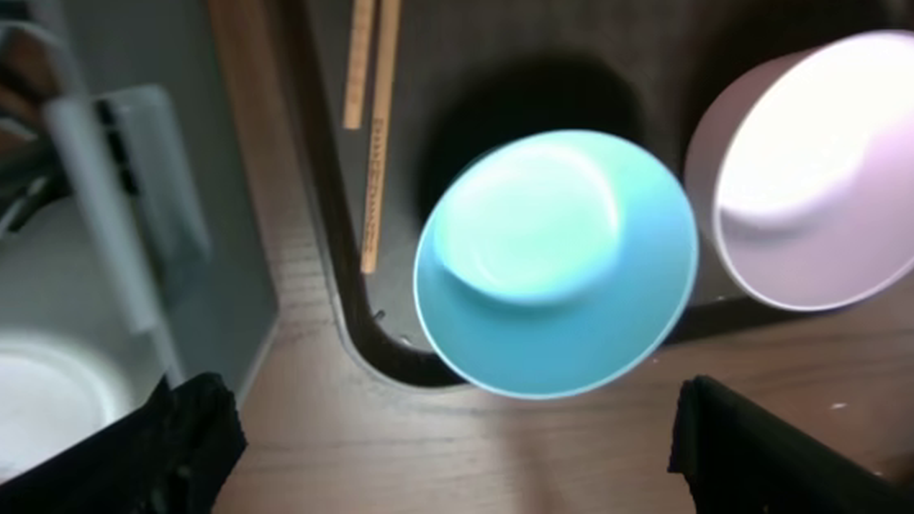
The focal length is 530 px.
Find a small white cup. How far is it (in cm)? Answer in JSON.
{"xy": [2, 406], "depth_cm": 14.6}
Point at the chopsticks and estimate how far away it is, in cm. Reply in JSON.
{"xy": [384, 74], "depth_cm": 22.3}
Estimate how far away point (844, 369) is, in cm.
32.1
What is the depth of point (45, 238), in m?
0.182
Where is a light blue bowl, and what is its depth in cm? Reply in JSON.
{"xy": [556, 259], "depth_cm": 26.5}
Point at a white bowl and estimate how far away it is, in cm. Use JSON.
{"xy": [829, 171], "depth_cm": 26.6}
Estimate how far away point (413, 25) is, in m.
0.223
